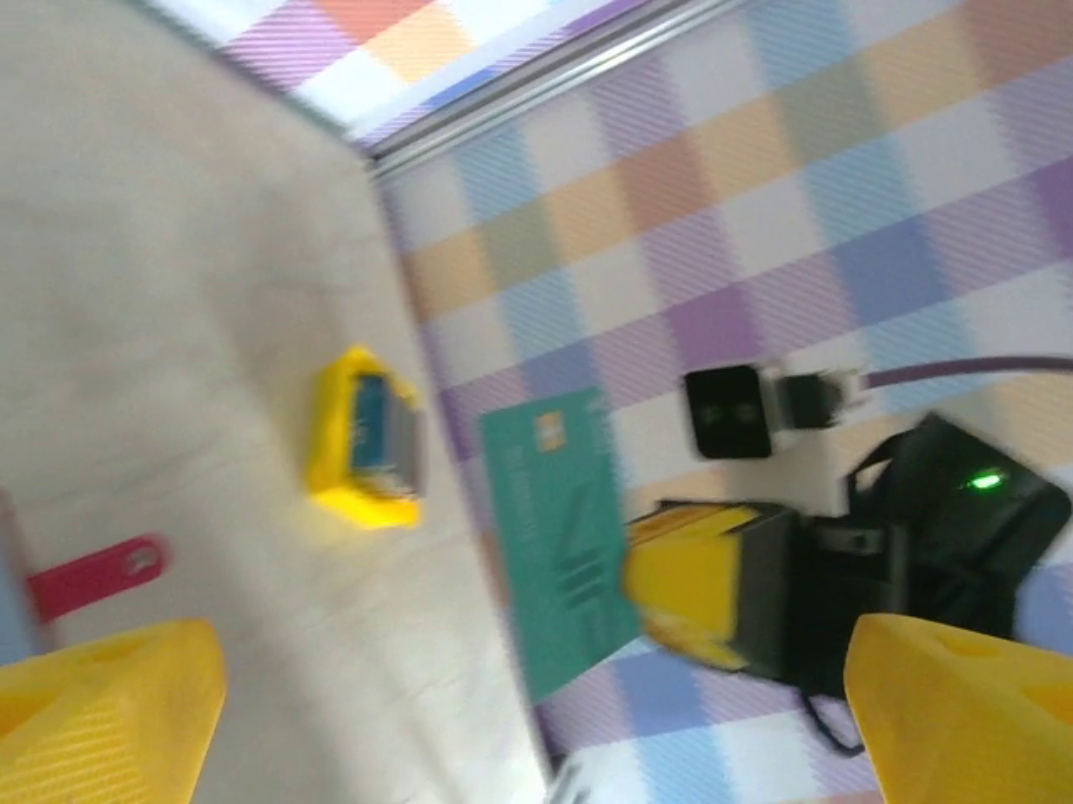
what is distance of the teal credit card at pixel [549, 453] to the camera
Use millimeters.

195 millimeters

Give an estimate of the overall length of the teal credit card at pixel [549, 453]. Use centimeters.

8.3 centimeters

